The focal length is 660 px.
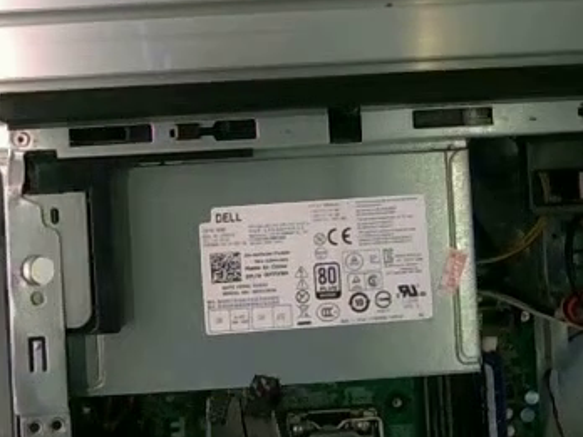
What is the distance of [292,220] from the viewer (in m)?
0.226

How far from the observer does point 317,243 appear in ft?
0.746

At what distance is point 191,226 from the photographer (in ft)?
0.723

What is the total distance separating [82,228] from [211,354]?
0.199ft

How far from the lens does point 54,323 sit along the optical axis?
203 millimetres

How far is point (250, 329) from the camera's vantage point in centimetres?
22.6

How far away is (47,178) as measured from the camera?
7.96 inches

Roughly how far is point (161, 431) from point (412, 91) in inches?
9.43

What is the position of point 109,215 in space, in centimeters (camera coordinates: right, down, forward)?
(-5.9, -0.1, 20.9)

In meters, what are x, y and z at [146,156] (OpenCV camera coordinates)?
(-0.047, -0.020, 0.210)

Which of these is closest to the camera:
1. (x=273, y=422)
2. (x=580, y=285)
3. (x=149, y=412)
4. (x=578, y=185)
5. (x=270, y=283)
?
(x=273, y=422)

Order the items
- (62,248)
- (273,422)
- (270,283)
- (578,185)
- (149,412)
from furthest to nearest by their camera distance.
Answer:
(149,412) → (578,185) → (270,283) → (62,248) → (273,422)

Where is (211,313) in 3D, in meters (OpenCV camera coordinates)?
(-0.027, 0.032, 0.223)

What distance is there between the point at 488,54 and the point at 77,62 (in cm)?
23.9

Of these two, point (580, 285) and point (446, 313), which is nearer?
point (446, 313)

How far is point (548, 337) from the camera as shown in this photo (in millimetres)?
403

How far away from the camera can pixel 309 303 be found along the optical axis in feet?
0.749

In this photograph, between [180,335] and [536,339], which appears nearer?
[180,335]

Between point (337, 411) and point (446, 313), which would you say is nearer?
point (446, 313)

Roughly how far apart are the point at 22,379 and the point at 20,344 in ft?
0.036

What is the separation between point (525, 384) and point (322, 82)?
0.251 meters

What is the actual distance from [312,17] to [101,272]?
23.1 centimetres

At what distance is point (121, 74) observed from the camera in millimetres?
365
